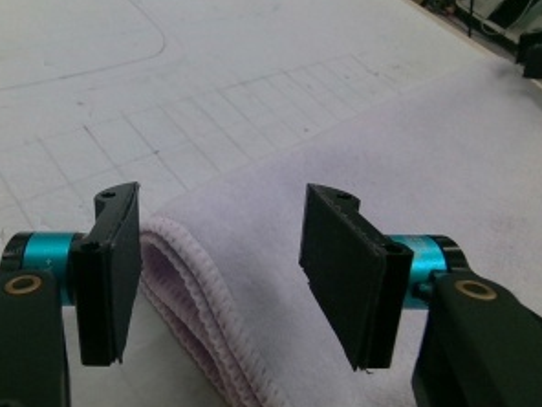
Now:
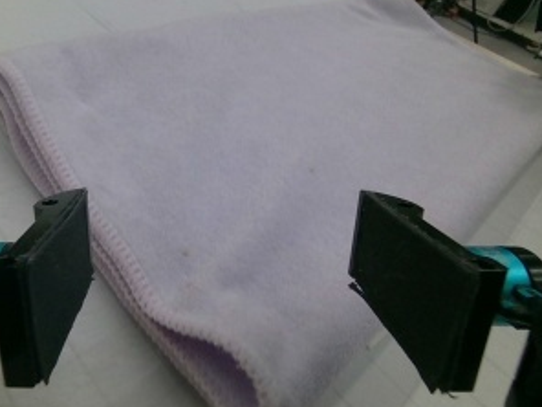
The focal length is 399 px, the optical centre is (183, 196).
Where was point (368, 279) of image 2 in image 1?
on the gripper
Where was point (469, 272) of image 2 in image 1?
on the gripper
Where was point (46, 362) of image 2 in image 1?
on the gripper
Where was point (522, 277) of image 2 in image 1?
on the gripper
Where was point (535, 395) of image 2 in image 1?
on the gripper
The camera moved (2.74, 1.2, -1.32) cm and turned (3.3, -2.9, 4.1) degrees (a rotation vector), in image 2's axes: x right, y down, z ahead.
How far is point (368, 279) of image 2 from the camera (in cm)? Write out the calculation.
In image 1: it moves with the camera, so can't triangulate
Depth by eye ≈ 9.2 cm
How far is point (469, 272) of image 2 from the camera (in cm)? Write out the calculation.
In image 1: it moves with the camera, so can't triangulate
Depth by eye ≈ 6.5 cm
